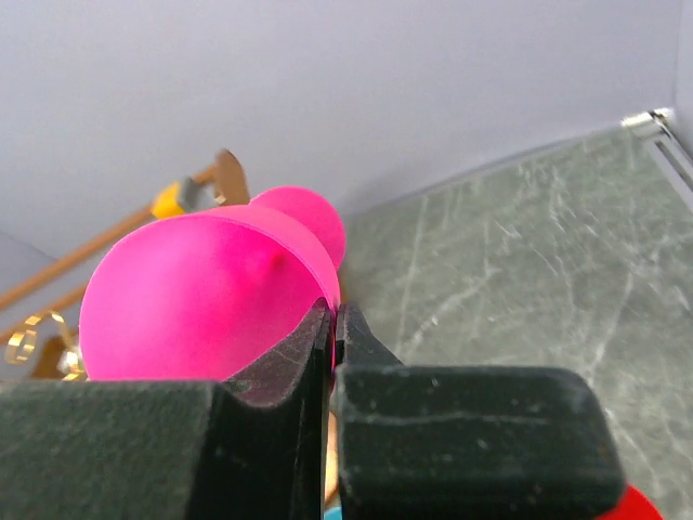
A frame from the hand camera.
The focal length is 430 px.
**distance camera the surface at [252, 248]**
186 millimetres

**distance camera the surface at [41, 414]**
33 millimetres

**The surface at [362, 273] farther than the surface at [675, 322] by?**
259 millimetres

